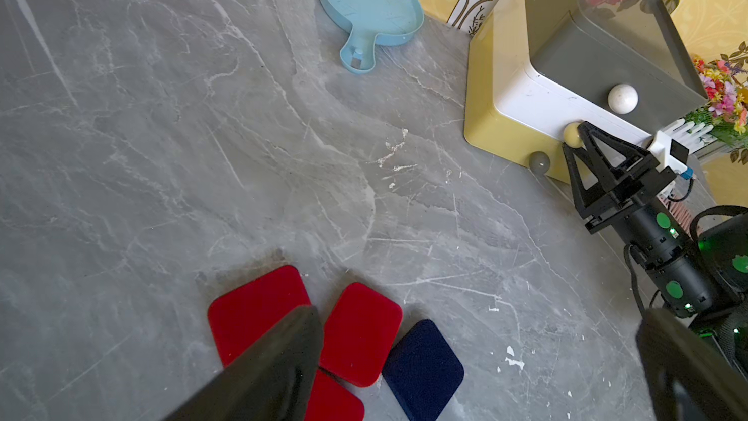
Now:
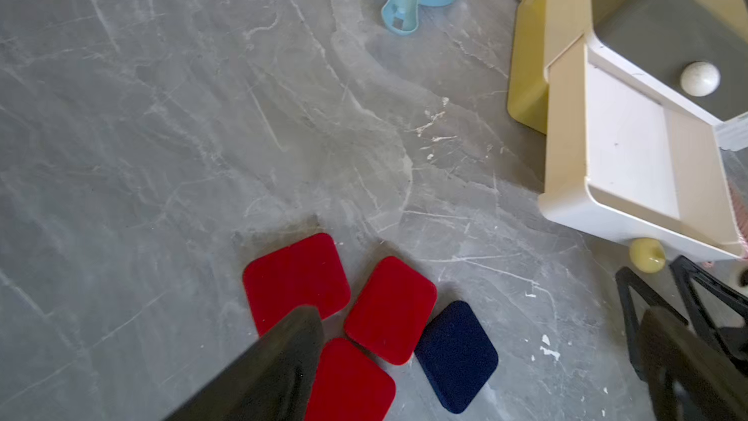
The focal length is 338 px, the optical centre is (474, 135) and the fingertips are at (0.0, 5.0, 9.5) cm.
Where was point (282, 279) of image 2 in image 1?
[248, 314]
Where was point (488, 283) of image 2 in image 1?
[452, 302]
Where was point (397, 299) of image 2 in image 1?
[364, 323]
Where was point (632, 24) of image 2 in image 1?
[560, 56]
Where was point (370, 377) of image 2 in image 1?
[339, 401]
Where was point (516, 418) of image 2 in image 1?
out of view
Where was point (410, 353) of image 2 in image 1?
[378, 375]
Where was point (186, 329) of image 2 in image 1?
[149, 372]
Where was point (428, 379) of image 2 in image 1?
[396, 399]
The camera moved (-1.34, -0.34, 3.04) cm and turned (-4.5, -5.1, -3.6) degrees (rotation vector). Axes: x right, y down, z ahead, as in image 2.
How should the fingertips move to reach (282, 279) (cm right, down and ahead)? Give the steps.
In image 1: (248, 314)
Lens distortion: small, but non-square pixels can throw off triangulation
Depth ≈ 22.7 cm
Right of the camera ≈ -12.9 cm
Down from the camera ≈ 9.1 cm
Offset = (right, down, depth) - fingertips = (-12.9, 9.1, 22.7) - (0.0, 5.0, 9.5) = (-12.9, 4.1, 13.2) cm
Between the fingers? no
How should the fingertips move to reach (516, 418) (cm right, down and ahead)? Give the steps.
In image 1: out of view, so can't triangulate
Depth ≈ 28.6 cm
Right of the camera ≈ 3.5 cm
Down from the camera ≈ 22.5 cm
Offset = (right, down, depth) - fingertips = (3.5, 22.5, 28.6) - (0.0, 5.0, 9.5) = (3.5, 17.5, 19.1) cm
Between the fingers? no
